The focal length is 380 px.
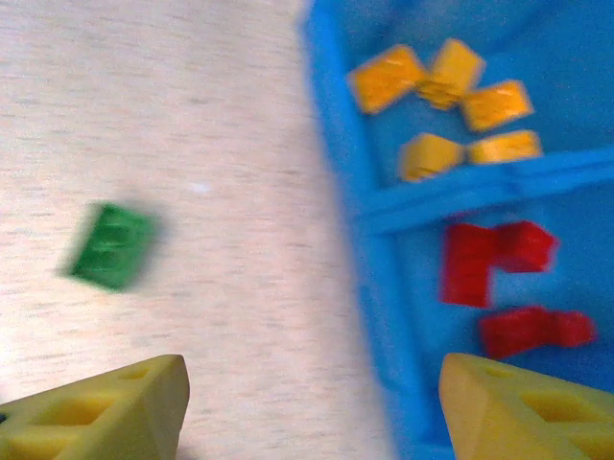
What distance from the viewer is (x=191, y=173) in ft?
0.852

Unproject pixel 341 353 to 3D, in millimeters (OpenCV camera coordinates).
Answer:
(24, 88, 277)

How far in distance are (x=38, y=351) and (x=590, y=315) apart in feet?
1.377

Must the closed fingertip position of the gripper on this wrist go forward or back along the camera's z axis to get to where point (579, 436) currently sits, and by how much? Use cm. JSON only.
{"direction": "back", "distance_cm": 3.6}

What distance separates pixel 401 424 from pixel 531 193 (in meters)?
0.161

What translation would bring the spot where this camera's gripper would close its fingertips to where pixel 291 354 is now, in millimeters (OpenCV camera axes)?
(-14, 50, 172)

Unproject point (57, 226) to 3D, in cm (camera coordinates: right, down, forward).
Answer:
(-15.5, -0.4, 22.9)

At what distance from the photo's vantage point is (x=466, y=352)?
0.306m

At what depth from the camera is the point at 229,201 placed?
0.266 meters

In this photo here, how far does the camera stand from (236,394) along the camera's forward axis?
0.250 meters

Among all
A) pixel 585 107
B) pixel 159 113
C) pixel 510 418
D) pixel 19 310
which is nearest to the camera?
pixel 510 418

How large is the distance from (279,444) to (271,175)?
18.8 centimetres

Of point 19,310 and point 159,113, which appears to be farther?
point 159,113

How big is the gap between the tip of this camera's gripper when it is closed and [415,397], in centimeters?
16.2

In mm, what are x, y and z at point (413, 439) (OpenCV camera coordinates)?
(64, 126, 227)

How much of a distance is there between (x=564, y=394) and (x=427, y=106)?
299 millimetres

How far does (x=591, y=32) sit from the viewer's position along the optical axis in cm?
28.9

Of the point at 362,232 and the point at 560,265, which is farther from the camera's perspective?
the point at 560,265

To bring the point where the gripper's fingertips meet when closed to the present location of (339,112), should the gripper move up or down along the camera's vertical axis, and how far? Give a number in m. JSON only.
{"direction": "up", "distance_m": 0.111}

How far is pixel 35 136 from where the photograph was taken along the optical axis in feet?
0.763

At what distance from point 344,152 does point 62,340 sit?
0.207 meters

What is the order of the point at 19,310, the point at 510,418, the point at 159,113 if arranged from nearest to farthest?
the point at 510,418 → the point at 19,310 → the point at 159,113

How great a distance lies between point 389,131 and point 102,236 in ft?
0.746

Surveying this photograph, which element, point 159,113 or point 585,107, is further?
point 585,107

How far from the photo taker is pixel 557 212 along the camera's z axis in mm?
335

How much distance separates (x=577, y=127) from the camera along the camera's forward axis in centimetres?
30.9

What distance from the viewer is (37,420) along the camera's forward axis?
0.205 feet
